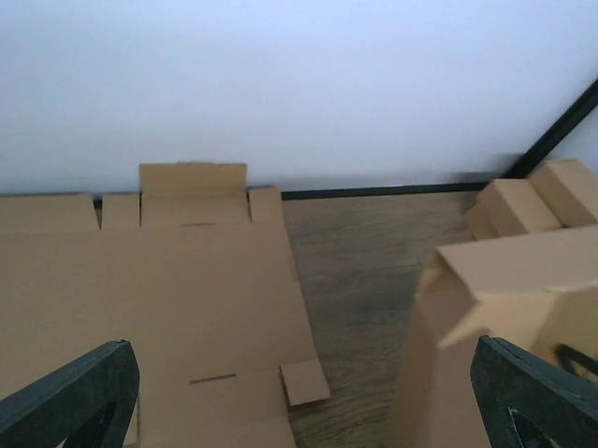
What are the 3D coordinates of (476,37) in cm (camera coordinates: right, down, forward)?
(26.9, -29.4, 56.2)

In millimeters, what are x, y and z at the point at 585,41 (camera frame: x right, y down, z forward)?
(490, -322, 629)

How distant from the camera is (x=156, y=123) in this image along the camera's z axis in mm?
535

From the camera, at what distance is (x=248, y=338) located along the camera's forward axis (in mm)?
527

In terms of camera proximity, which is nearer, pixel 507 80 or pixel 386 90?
pixel 386 90

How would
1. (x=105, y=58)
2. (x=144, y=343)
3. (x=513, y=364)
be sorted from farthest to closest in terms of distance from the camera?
(x=144, y=343) > (x=105, y=58) > (x=513, y=364)

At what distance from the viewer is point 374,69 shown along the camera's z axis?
559mm

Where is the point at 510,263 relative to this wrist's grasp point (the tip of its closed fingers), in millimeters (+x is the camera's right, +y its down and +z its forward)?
(166, -6, 196)

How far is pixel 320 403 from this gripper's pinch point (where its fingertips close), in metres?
0.454

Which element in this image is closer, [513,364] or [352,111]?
[513,364]

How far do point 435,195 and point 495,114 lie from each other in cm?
20.1

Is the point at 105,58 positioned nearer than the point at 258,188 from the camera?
Yes

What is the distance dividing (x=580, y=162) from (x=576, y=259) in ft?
1.909

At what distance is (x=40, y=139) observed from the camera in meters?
0.505

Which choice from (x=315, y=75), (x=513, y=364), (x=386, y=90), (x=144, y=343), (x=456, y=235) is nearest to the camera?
(x=513, y=364)

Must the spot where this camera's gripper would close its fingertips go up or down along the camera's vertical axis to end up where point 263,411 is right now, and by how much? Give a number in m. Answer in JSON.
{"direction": "down", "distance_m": 0.205}

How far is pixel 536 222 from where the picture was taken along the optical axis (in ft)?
2.223

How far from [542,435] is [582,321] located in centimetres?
40.6

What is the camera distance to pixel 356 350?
1.830 feet

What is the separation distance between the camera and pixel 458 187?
875 mm

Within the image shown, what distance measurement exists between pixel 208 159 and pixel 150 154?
3.60 inches

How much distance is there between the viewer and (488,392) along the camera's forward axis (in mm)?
87

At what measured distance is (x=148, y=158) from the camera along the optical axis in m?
0.582

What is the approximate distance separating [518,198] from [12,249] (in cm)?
86.3

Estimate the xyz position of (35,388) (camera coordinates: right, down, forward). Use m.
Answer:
(-0.049, 0.029, 0.066)

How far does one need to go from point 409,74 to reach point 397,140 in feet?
0.476

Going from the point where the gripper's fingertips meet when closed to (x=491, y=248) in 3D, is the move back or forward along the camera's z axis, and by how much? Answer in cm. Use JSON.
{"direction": "forward", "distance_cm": 20.8}
